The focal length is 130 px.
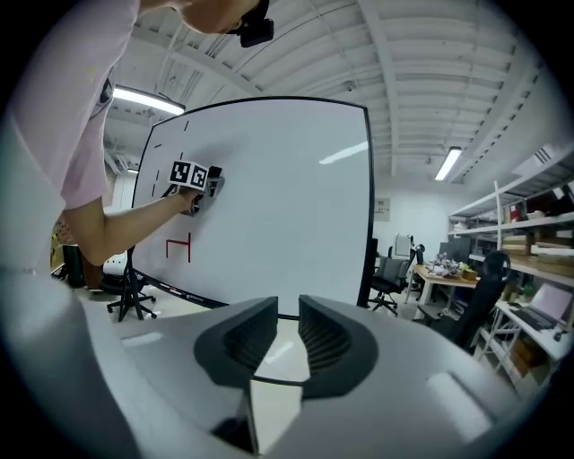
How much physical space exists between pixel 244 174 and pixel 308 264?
1.265 ft

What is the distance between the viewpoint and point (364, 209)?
1.394ft

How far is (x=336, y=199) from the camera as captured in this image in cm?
43.1

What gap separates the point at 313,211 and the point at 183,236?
1.725ft

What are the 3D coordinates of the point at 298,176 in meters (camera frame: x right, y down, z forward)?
(0.032, -0.183, 0.439)

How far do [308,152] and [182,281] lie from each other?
73.3cm

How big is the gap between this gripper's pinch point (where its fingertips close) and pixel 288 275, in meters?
0.35

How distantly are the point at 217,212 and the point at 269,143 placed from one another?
316mm

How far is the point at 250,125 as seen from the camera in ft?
1.48

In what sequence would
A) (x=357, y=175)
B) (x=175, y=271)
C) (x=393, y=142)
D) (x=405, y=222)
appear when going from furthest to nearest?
(x=405, y=222) → (x=393, y=142) → (x=175, y=271) → (x=357, y=175)

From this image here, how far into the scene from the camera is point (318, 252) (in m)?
0.44

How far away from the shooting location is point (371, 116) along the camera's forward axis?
1.47 metres

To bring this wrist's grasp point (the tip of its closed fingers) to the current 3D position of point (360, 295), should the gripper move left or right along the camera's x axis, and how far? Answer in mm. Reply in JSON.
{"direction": "right", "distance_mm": 267}

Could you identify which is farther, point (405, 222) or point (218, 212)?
point (405, 222)

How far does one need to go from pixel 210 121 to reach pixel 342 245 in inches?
30.11

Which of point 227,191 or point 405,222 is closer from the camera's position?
point 227,191

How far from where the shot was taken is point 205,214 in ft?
1.52

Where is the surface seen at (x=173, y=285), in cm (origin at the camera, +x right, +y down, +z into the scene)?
(-53.4, 25.8, 48.6)

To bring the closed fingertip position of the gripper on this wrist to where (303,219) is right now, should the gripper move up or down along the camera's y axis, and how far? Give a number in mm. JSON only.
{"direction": "up", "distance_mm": 88}

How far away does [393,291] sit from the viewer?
1.55m

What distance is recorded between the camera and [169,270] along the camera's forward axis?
1.596 feet

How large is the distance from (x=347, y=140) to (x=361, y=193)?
0.21 metres

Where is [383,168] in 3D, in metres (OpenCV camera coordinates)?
(2.403, -1.552, 2.842)

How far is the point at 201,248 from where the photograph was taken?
1.536 ft

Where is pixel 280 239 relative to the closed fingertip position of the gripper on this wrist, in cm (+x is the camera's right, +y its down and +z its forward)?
(-2.1, -2.0, 33.8)

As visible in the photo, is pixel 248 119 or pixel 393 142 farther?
pixel 393 142

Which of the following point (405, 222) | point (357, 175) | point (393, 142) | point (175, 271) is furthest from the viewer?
point (405, 222)
